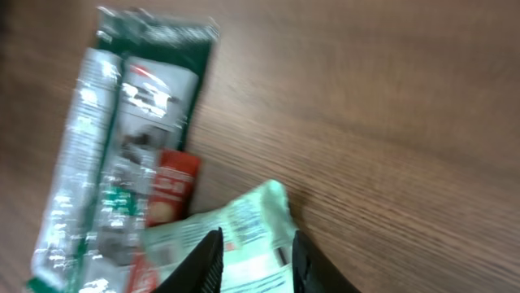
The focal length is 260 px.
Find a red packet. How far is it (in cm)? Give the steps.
Location: (177, 168)
Opposite edges: (163, 223), (182, 152)
Span in the image = √((182 − 163)² + (223 − 152)²) = 73 px
Real span ≈ 5.8 cm
Depth = focal length × real span ÷ span in the image = 260 × 5.8 ÷ 73 = 20.7 cm
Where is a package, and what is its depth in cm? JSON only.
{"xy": [143, 66], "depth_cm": 22.7}
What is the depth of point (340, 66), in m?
0.179
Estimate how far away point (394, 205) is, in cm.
16.1
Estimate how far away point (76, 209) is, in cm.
25.2
